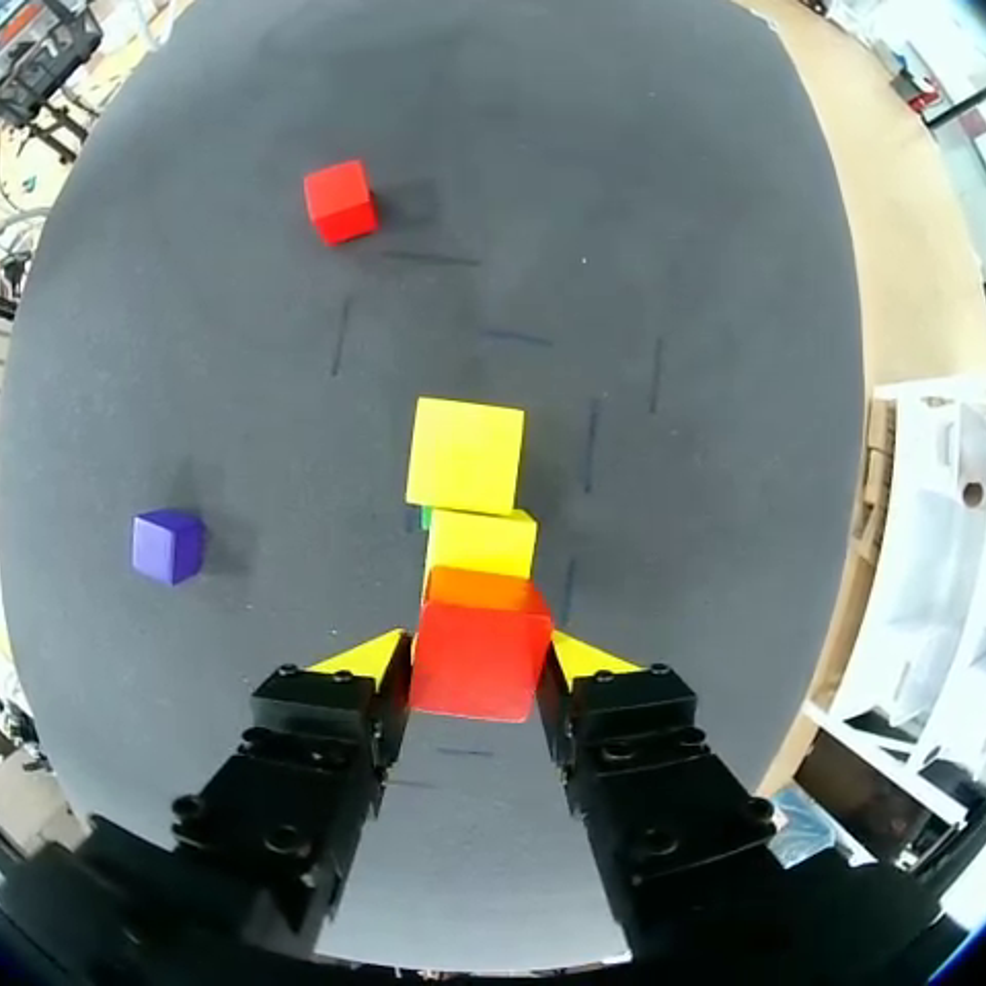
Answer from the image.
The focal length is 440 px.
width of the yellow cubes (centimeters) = 3.0
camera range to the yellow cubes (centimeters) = 11.9
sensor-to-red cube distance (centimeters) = 8.8
